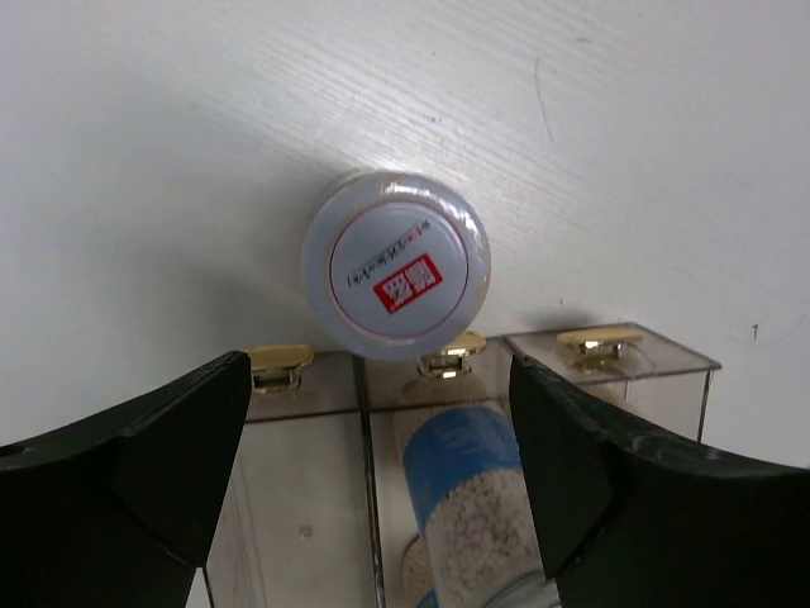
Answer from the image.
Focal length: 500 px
Question: Set the gripper width for the red label: how wide is it?
Answer: 1.0 cm

Question: Judging by the image, how wide do you think the white-lidded jar located at (395, 256) is?
Options: 6.1 cm | 3.0 cm
Answer: 6.1 cm

Question: Longest side of the red label — how long?
Answer: 2.0 cm

Question: Give me the depth of the red label.
Options: 16.1 cm | 9.4 cm
Answer: 16.1 cm

